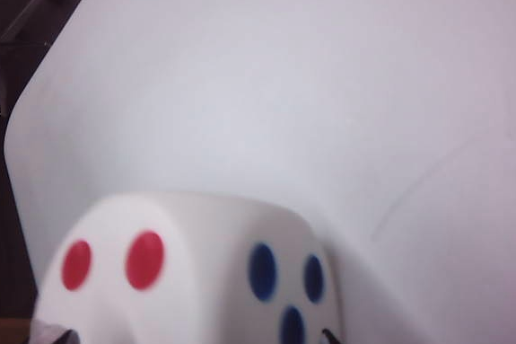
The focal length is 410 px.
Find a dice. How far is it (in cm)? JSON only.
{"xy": [188, 293], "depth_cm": 10.5}
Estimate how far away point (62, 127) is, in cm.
33.9
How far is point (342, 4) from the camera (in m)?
0.201
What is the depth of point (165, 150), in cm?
25.2
